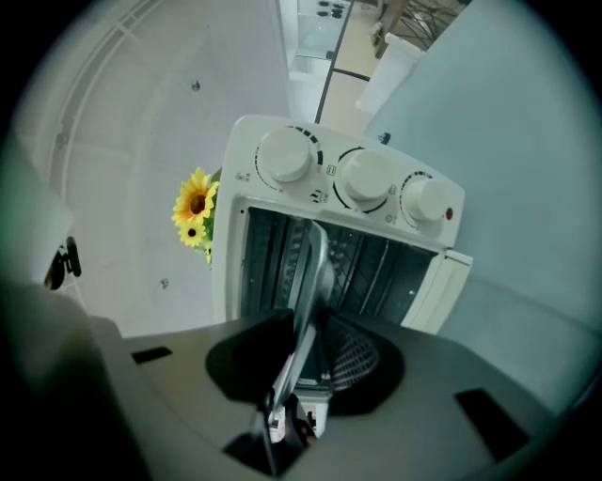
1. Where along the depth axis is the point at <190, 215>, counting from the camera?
about 19.2 centimeters
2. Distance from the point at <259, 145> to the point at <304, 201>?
about 5.8 centimeters
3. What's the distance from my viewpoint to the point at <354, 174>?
about 9.6 centimeters
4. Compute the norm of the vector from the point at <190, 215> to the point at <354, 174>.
about 24.5 centimeters
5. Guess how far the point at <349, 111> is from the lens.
about 61.6 centimeters
